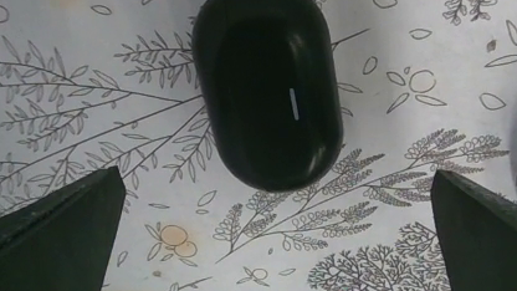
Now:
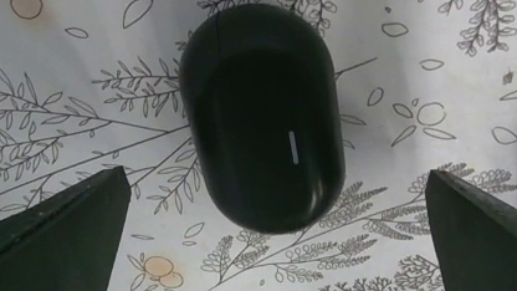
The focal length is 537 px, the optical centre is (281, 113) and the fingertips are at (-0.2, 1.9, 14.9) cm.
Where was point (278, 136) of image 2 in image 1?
[281, 100]
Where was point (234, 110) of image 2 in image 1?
[240, 70]
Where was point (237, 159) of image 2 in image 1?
[245, 124]
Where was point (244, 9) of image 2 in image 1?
out of view
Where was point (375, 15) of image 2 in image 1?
out of view
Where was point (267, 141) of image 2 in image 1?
[271, 104]
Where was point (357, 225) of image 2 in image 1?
[358, 192]
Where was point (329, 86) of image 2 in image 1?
[327, 53]
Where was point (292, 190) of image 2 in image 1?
[296, 155]
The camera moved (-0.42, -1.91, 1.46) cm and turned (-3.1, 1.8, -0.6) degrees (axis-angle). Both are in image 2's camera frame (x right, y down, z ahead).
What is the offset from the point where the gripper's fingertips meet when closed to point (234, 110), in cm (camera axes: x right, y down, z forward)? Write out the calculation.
In image 1: (240, 70)
Lens distortion: small
With the camera's turn undone = (240, 70) rotated by (3.1, -1.8, 0.6) degrees = (223, 40)
Disparity in y = 40 − 110 = -70 px
Pixels from centre = 40 − 113 = -73 px
Depth = (focal length × move down − pixels from centre × move ahead) ÷ disparity = (537 × (-1.91) − (-73) × 1.46) ÷ (-70) = (-1025.67 − (-106.58)) ÷ (-70) = -919.09 ÷ (-70) = 13.1 cm
Right of the camera = (x − centre x) × depth ÷ focal length = (234 − 281) × 13.1 ÷ 537 = -1.1 cm
Down from the camera = (y − centre y) × depth ÷ focal length = (110 − 113) × 13.1 ÷ 537 = -0.1 cm
Offset = (right, down, depth) − fingertips = (-1.1, -0.1, 13.1) − (-0.2, 1.9, 14.9) = (-0.9, -2.0, -1.8) cm
If I closed now, would that point be between the fingertips? no
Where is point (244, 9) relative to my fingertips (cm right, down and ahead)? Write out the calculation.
In image 1: out of view, so can't triangulate
Depth by eye ≈ 13.0 cm
Right of the camera = (x − centre x) × depth ÷ focal length = (244 − 281) × 13.0 ÷ 537 = -0.9 cm
Down from the camera = (y − centre y) × depth ÷ focal length = (9 − 113) × 13.0 ÷ 537 = -2.5 cm
Offset = (right, down, depth) − fingertips = (-0.9, -2.5, 13.0) − (-0.2, 1.9, 14.9) = (-0.7, -4.4, -1.9) cm
If I closed now, would that point be between the fingertips? no
